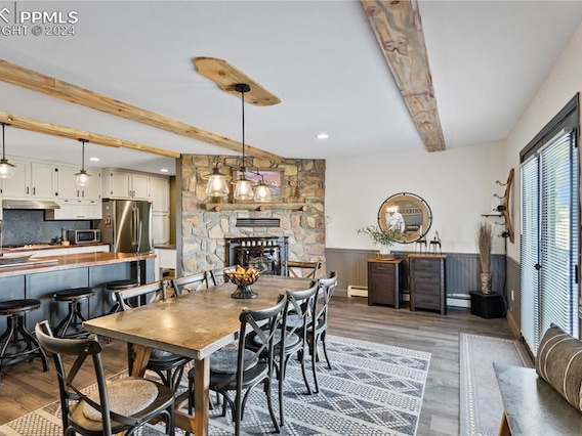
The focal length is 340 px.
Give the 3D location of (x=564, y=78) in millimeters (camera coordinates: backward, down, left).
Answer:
(-2341, -922, -1795)

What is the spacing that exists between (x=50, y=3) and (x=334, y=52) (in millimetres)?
1512

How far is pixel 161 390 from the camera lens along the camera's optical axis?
177 centimetres

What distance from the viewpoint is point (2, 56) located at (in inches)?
80.7

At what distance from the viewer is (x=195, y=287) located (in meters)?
5.10

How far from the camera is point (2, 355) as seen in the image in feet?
9.18

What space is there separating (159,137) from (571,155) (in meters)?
3.95

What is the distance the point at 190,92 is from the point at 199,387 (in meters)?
2.16

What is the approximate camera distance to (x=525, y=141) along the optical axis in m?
3.63

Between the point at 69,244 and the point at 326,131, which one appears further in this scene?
the point at 69,244

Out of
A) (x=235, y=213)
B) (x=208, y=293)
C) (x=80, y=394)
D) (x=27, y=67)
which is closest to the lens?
(x=80, y=394)

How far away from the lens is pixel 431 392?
2.68m

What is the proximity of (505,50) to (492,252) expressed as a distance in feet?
11.6

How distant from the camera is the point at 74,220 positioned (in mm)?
6380

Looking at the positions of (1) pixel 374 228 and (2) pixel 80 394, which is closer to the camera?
(2) pixel 80 394

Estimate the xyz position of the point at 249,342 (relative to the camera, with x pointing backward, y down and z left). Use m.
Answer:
(-2.56, 0.93, 0.31)

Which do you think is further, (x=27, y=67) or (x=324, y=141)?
(x=324, y=141)

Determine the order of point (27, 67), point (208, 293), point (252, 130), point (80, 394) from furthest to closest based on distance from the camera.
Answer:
point (252, 130) > point (208, 293) > point (27, 67) > point (80, 394)

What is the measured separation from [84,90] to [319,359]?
120 inches

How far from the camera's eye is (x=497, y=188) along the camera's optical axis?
5.06 meters

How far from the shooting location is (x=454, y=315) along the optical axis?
4.84 meters

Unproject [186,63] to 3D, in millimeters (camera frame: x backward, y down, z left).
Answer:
(-2238, -1014, 686)

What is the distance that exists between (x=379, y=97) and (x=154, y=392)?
2720 mm
